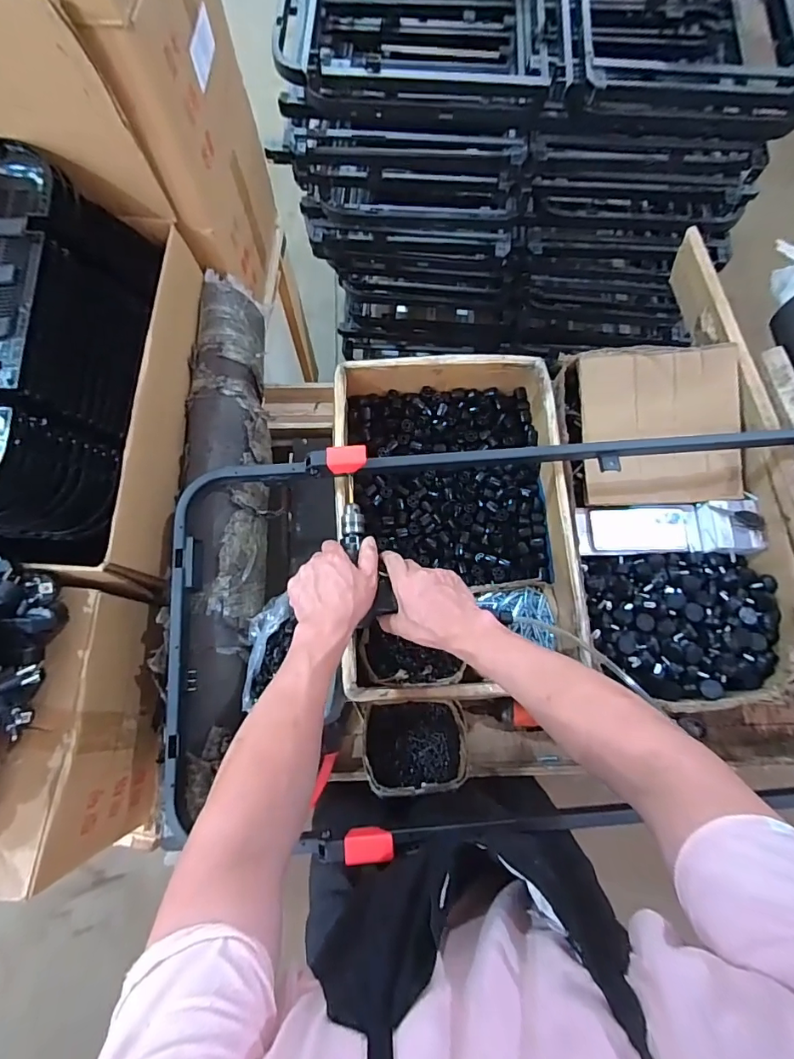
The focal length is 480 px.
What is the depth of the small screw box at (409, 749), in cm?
75.4
